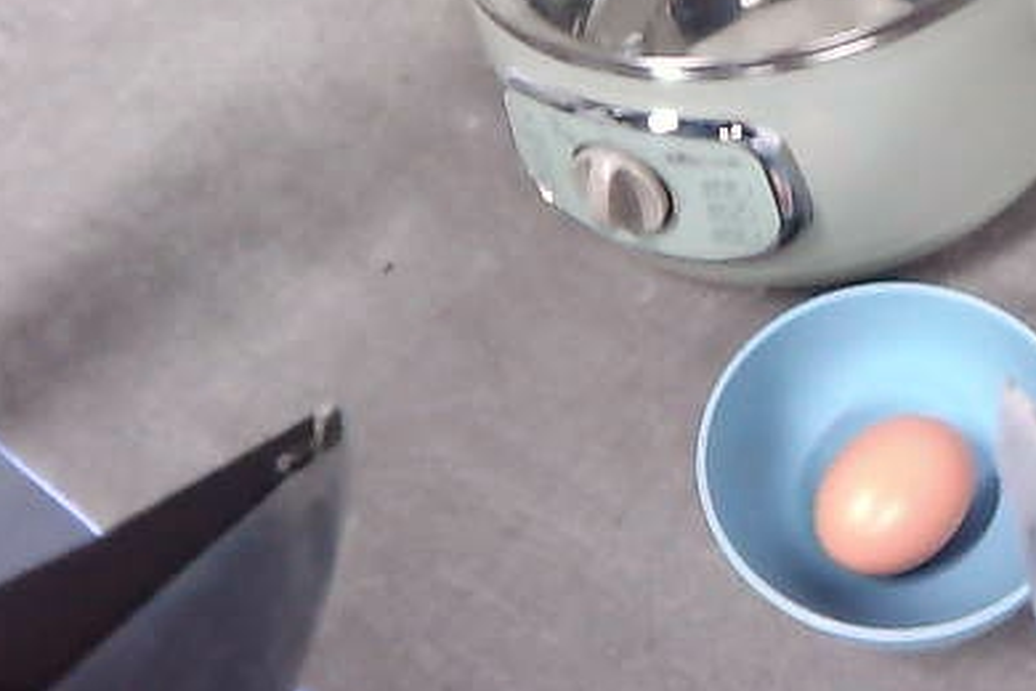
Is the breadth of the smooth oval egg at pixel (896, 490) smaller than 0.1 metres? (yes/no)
yes
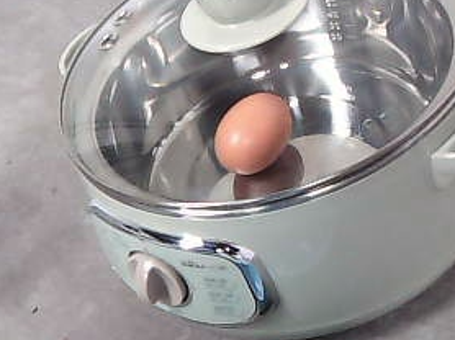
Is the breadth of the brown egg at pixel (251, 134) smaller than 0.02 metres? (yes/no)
no
